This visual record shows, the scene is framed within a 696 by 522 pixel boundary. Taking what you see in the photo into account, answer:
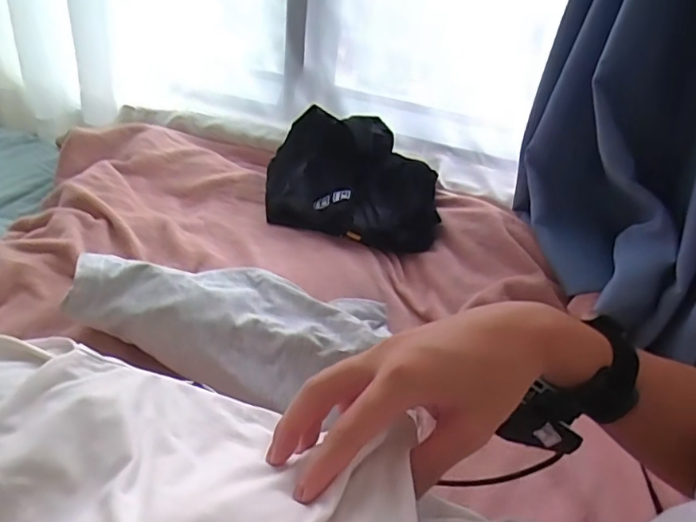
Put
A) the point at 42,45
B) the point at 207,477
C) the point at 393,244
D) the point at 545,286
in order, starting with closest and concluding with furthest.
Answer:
1. the point at 207,477
2. the point at 545,286
3. the point at 393,244
4. the point at 42,45

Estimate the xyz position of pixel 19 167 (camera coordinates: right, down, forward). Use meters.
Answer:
(-0.530, -0.151, 0.885)

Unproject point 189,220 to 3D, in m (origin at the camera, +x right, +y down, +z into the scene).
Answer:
(-0.209, -0.053, 0.725)

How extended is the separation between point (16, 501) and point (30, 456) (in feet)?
0.078

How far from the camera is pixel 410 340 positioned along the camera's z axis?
0.305m

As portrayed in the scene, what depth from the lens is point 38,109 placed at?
93.5 centimetres

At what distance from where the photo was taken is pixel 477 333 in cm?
31.0

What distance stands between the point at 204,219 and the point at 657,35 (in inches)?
22.78

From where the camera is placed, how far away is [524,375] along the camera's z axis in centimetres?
31.0

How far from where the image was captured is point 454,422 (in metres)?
0.300

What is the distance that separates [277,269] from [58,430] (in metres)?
0.382

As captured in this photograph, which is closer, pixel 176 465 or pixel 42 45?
pixel 176 465

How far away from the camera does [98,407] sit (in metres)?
0.332

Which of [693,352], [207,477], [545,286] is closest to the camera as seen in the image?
[207,477]

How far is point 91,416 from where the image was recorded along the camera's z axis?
1.075 ft

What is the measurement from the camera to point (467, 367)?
11.81 inches

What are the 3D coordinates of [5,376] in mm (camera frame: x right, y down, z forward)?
(-235, 79, 376)

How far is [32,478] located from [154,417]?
0.070 metres

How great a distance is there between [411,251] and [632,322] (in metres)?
0.285

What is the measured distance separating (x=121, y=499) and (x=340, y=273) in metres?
0.443

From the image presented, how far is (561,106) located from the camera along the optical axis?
0.690 metres

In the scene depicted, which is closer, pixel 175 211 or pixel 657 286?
pixel 657 286

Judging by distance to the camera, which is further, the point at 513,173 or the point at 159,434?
the point at 513,173
